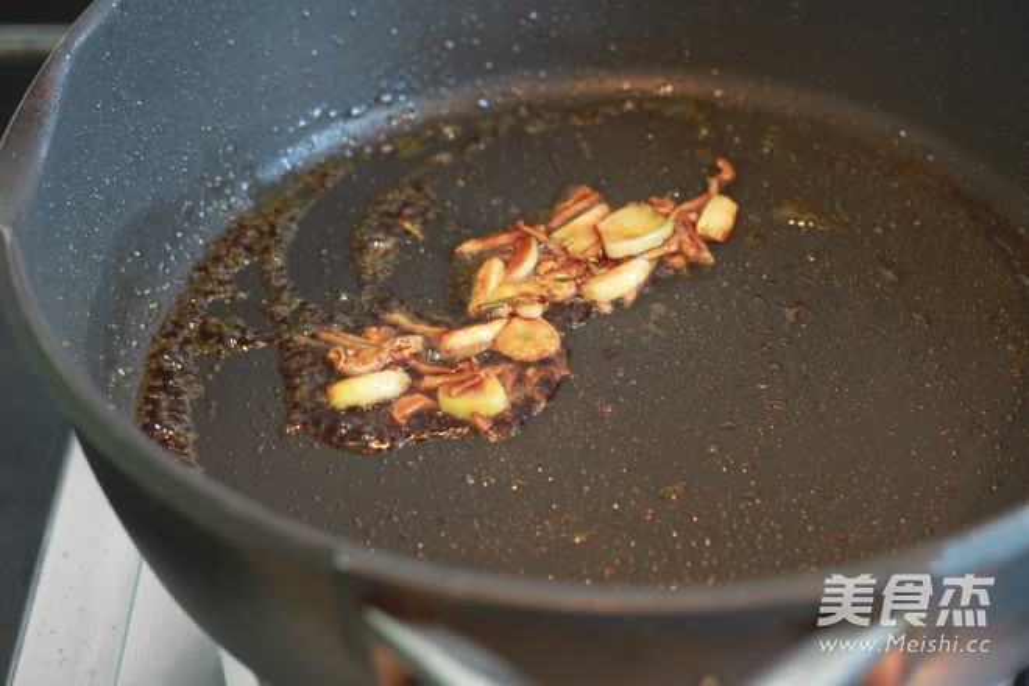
Prompt: wondering how long the garlic slice at [633, 229] is
I need it in centimetres.
Response: 1.8 centimeters

Prompt: I'm curious how wide the garlic slice at [633, 229] is. I need it in centimetres.
Response: 1.2 centimeters

Prompt: Guess how far the garlic slice at [633, 229] is from the lens. I need it in centimetres.
Response: 43.5 centimeters

